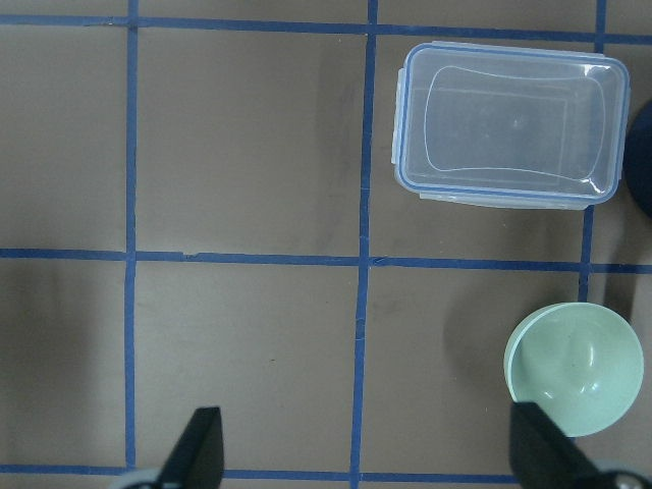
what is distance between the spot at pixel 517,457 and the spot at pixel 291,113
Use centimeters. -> 41.1
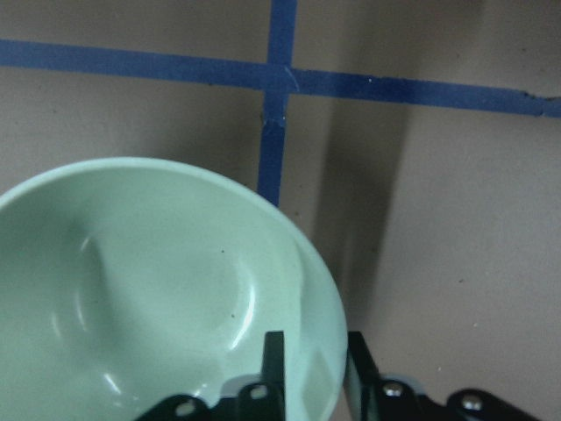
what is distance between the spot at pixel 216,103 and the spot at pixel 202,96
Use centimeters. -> 0.6
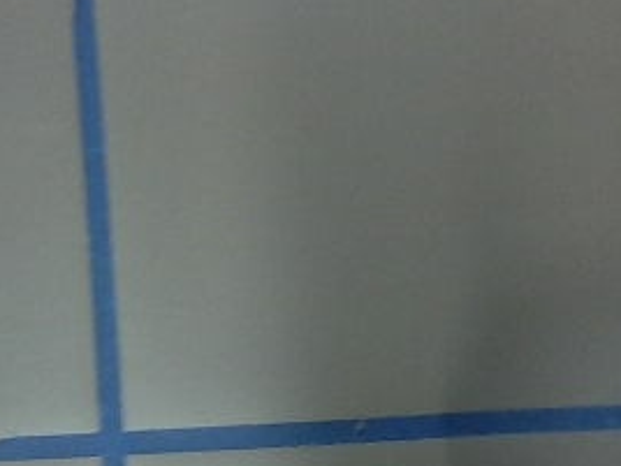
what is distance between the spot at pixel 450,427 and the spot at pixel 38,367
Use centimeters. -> 18.1
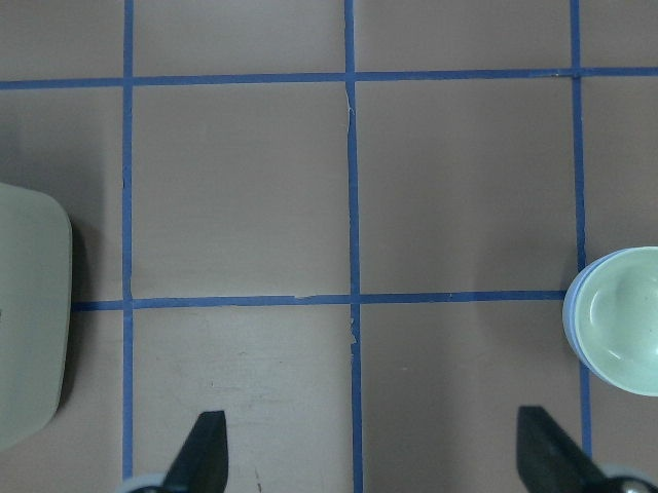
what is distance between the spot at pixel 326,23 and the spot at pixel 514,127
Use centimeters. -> 23.1
